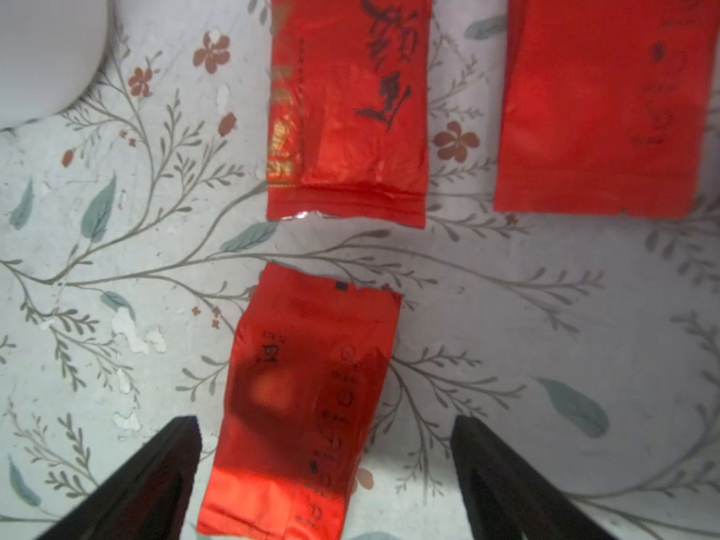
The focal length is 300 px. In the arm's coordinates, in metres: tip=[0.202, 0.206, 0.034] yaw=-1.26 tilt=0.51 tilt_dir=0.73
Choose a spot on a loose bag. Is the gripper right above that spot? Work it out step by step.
Loose bag: at (307, 397)
Going straight down, the gripper lands at: (332, 423)
Gap right in the picture ~ -0.008 m
Gap up in the picture ~ 0.008 m
Picture right, in the arm's axes = (cos(yaw), sin(yaw)) = (cos(-1.26), sin(-1.26)) = (0.306, -0.952)
Picture up, in the arm's axes = (-sin(yaw), cos(yaw)) = (0.952, 0.306)
Move = gap right * picture right + gap up * picture up = -0.008 * (0.306, -0.952) + 0.008 * (0.952, 0.306) = (0.005, 0.010) m
New position = tip + move = (0.202, 0.206) + (0.005, 0.010) = (0.207, 0.216) m
Length of the move = sqrt(0.005**2 + 0.010**2) = 0.011 m
Lined up (within 0.02 m)? 0.011 < 0.02, so yes
